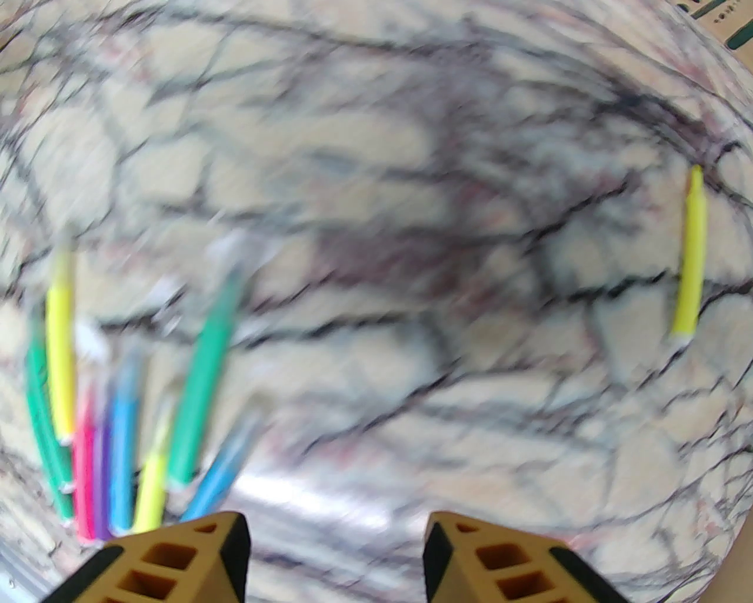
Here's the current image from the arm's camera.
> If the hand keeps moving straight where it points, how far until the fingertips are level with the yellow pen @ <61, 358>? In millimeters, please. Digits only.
99
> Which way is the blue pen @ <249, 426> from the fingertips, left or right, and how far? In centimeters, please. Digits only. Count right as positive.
-4.7
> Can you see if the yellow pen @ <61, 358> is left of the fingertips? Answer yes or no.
yes
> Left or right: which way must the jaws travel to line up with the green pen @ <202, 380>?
left
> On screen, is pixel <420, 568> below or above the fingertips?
below
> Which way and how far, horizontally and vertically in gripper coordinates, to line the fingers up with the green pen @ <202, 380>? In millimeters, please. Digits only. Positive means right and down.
(-68, 30)
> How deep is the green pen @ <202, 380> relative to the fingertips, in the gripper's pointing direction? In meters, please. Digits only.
0.086
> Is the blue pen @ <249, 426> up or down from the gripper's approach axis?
down
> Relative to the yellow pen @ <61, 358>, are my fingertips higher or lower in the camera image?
lower
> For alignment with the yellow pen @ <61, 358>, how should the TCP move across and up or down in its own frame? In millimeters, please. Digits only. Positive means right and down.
(-170, 32)
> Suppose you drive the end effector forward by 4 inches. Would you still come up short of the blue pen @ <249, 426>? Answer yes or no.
no
